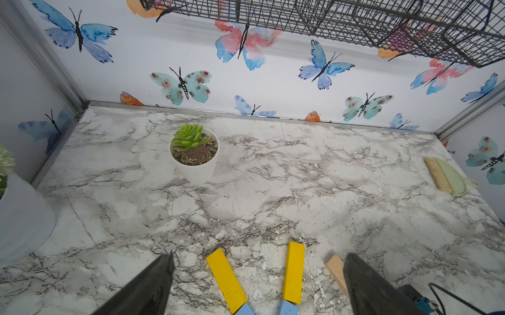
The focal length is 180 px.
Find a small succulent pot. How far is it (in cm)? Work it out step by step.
Location: (193, 160)
Edges: (169, 148), (216, 159)
Size in the image = √((216 - 169)² + (159 - 148)²) = 48 px
Real size ≈ 8.9 cm
Depth = focal length × real size / size in the image = 180 × 8.9 / 48 = 33.4 cm
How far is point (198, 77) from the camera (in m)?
0.457
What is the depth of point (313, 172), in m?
0.458
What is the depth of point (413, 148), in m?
0.575
